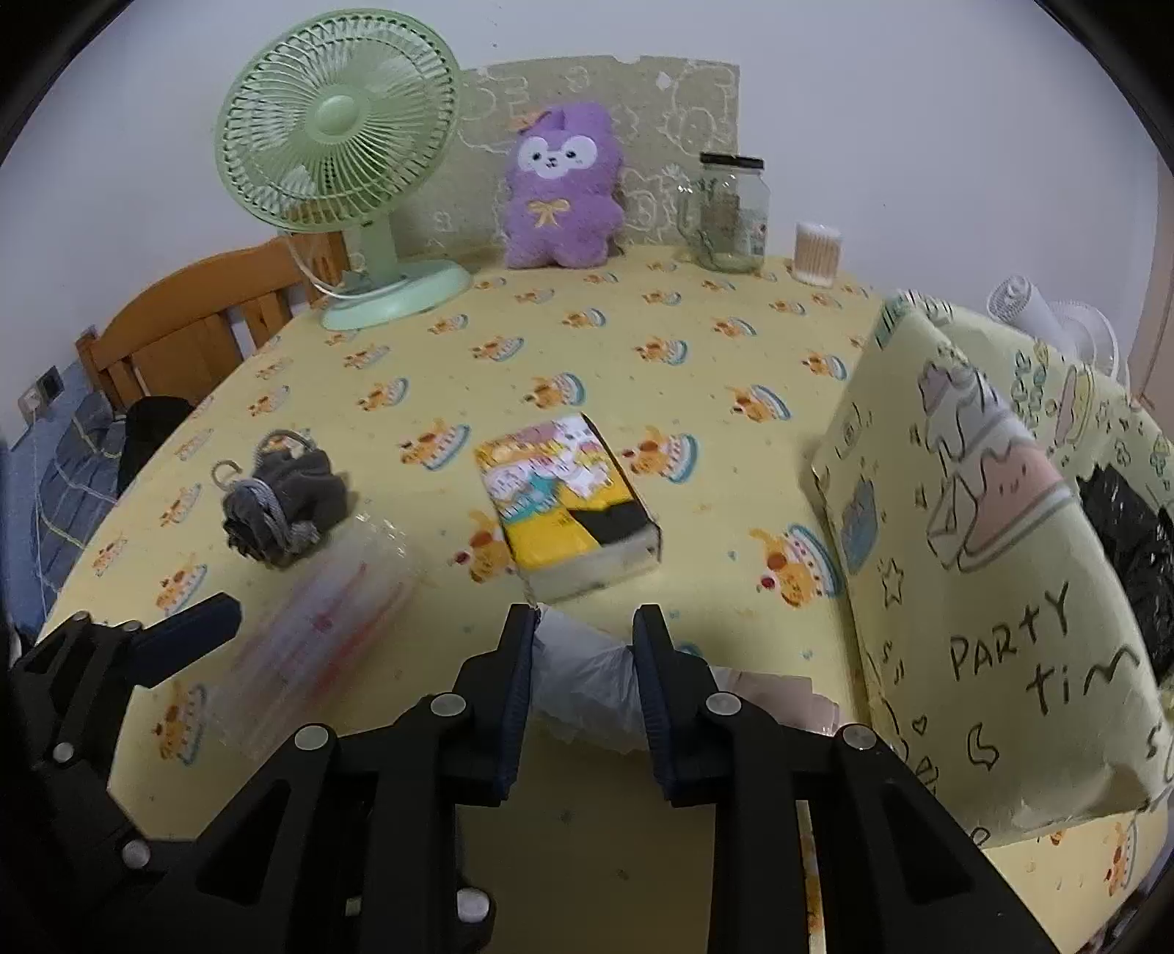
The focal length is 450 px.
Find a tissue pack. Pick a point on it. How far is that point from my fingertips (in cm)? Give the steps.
Where the fingertips would meet: at (587, 630), depth: about 12.9 cm
Tissue pack: at (577, 528), depth: about 14.9 cm
Forward = object depth - fingertip depth = 14.9 - 12.9 = 2.0 cm
Right of the fingertips: about -0.3 cm
Down from the fingertips: about -2.9 cm
Total distance = sqrt(forward^2 + right^2 + down^2) = sqrt(2.0^2 + (-0.3)^2 + (-2.9)^2) = 3.5 cm
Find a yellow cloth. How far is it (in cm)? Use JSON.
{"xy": [706, 376], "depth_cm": 26.7}
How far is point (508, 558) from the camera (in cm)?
17.3
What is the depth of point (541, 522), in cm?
15.1
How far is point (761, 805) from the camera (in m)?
0.05
